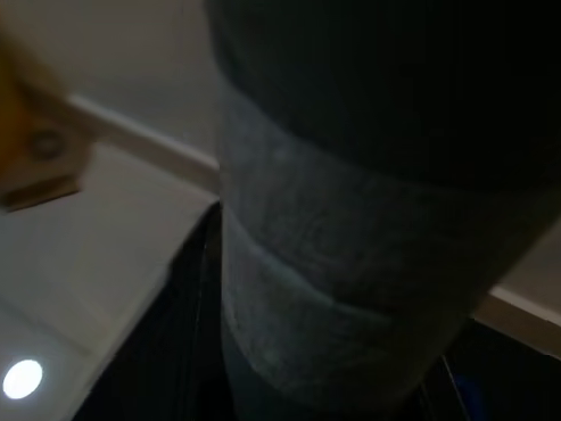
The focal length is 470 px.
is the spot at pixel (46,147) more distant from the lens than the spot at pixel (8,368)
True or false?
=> True.
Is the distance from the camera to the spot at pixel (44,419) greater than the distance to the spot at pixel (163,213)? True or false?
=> False.
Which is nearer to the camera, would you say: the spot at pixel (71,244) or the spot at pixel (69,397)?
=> The spot at pixel (69,397).
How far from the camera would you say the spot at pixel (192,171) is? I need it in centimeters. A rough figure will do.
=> 81cm.
